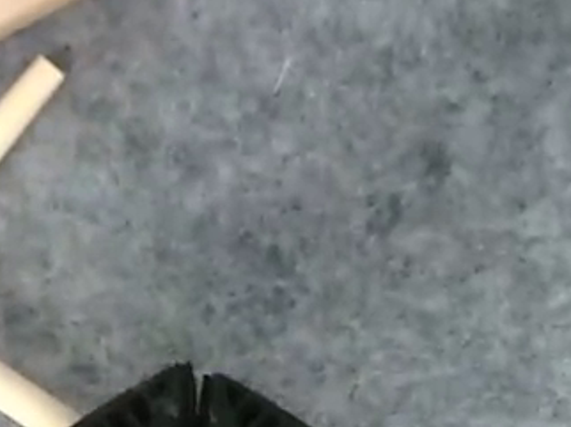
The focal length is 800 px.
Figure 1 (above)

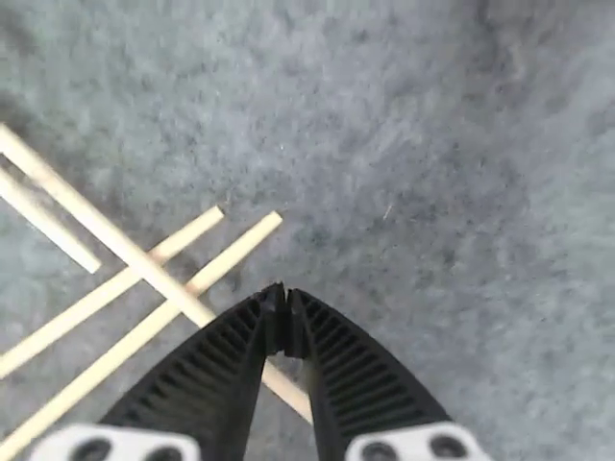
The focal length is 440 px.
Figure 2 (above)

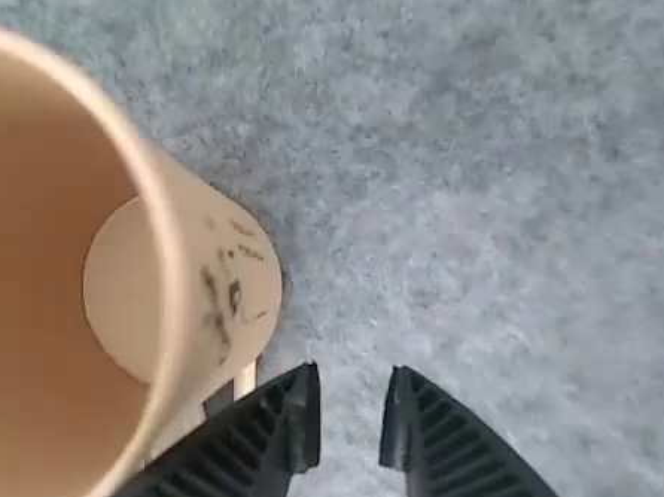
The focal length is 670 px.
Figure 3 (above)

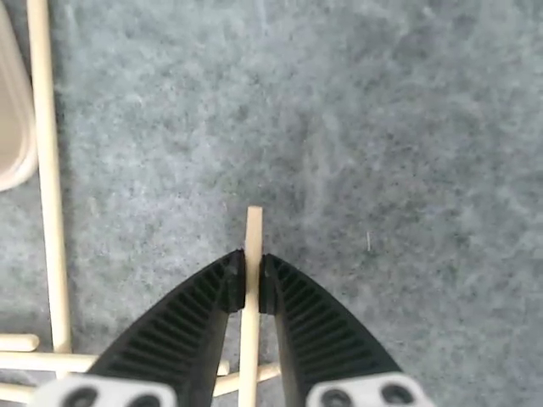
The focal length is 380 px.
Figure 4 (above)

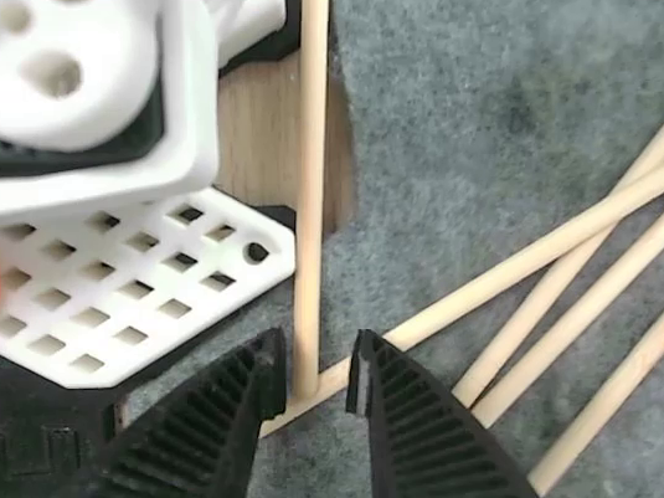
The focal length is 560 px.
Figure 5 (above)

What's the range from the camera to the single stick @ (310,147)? I'd estimate 144 mm.
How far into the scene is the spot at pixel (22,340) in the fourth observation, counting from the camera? About 169 mm.
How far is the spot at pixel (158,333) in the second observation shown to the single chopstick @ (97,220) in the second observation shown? Best guess: 40 mm.
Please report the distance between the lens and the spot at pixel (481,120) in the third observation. Roughly 172 mm.
